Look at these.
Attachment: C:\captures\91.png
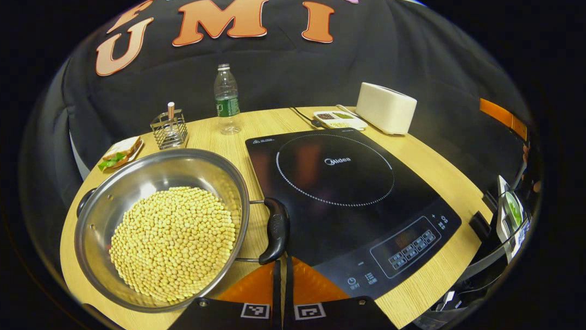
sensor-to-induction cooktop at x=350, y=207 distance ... 20 centimeters.
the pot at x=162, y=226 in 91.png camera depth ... 18 centimeters.
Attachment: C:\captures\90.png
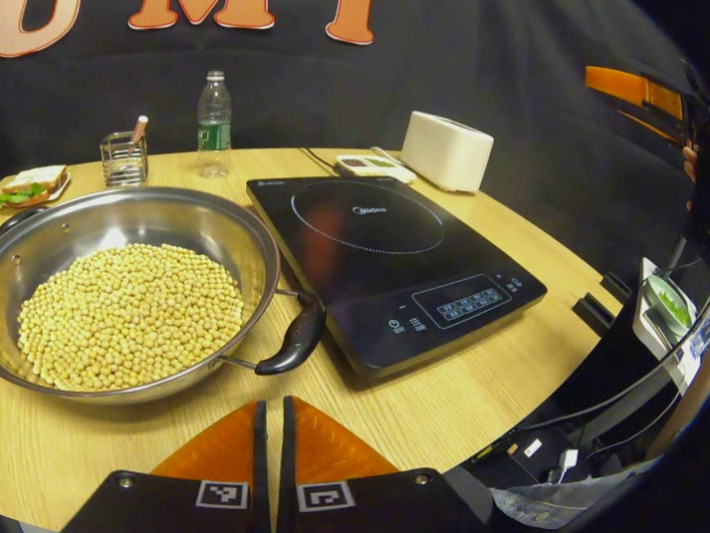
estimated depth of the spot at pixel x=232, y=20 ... 52 centimeters.
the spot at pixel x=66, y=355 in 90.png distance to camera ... 15 centimeters.
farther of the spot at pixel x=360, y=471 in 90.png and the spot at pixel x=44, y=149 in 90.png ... The spot at pixel x=44, y=149 in 90.png.
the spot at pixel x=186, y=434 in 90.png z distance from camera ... 16 centimeters.
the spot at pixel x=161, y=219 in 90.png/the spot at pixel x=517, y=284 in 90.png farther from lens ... The spot at pixel x=517, y=284 in 90.png.
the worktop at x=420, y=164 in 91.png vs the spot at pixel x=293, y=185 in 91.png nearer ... The spot at pixel x=293, y=185 in 91.png.
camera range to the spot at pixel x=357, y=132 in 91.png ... 38 centimeters.
